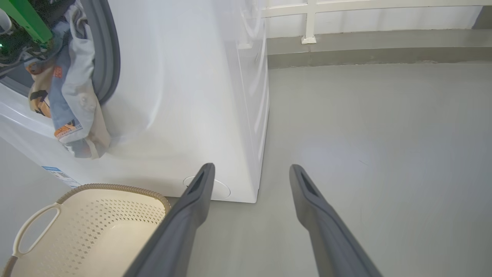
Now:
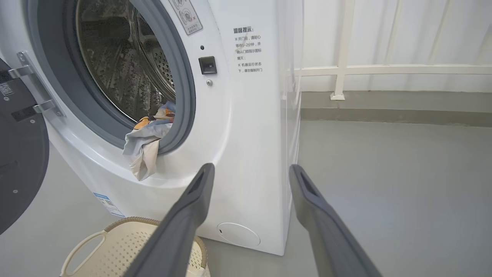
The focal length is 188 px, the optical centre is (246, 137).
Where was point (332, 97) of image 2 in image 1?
[303, 40]
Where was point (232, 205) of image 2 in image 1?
[192, 157]
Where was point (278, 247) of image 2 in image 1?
[249, 195]
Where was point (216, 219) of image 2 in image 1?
[180, 175]
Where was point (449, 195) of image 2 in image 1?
[416, 129]
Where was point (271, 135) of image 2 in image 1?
[213, 58]
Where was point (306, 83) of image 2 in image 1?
[274, 27]
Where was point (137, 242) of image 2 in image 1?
[100, 211]
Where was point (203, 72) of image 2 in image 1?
out of view
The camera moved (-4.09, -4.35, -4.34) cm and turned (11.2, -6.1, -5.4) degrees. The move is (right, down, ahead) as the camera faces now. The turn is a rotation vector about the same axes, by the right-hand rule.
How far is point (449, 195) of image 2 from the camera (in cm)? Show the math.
In image 1: (416, 129)
Lens distortion: too large to triangulate
Estimated depth: about 51.9 cm
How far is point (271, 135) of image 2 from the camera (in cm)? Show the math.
In image 1: (213, 58)
Lens distortion: small
Without the rotation = (213, 58) rotated by (-11.2, 6.1, 5.4) degrees = (240, 97)
Disparity in y = 97 - 135 = -38 px
Pixels from centre = 97 - 137 = -40 px
Depth = (focal length * move down - pixels from centre * move ahead) / disparity = (188 * (-4.35) - (-40) * (-4.34)) / (-38) = (-817.8 - 173.6) / (-38) = -991.4 / (-38) = 26.1 cm
